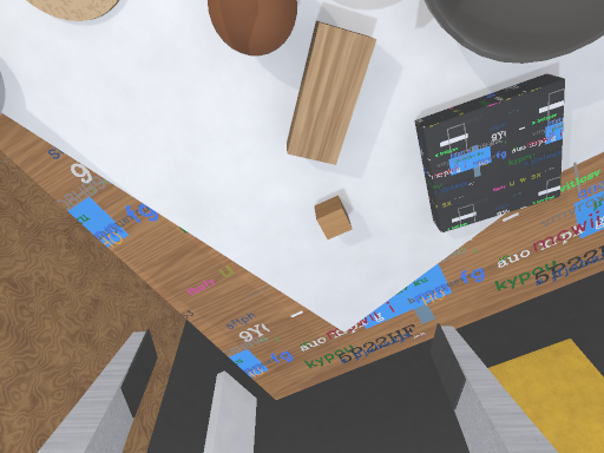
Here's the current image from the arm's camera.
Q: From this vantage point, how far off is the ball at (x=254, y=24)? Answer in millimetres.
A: Depth: 213 millimetres.
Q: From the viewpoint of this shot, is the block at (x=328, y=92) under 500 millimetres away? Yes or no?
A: yes
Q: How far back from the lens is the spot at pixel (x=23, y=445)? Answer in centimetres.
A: It's roughly 43.7 centimetres from the lens.
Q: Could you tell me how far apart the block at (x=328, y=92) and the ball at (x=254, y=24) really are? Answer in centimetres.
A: roughly 7.2 centimetres
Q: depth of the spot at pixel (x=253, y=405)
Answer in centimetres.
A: Depth: 194.8 centimetres.
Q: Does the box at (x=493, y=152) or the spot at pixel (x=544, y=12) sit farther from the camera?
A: The box at (x=493, y=152), I'd say.
